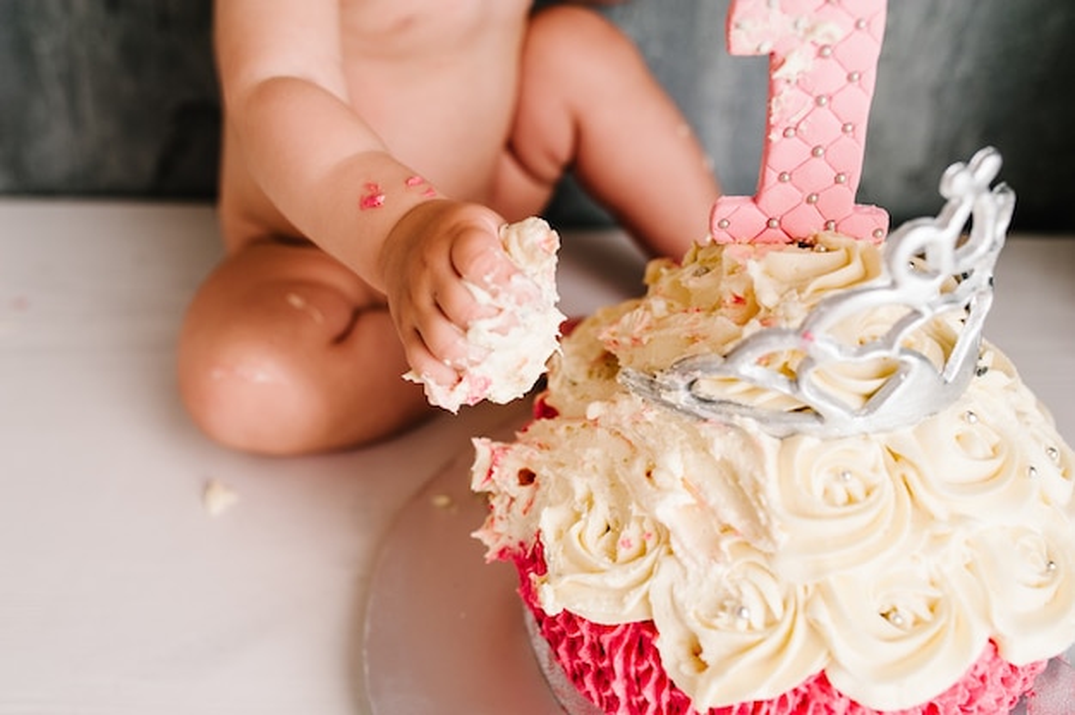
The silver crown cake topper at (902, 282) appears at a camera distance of 549 millimeters.
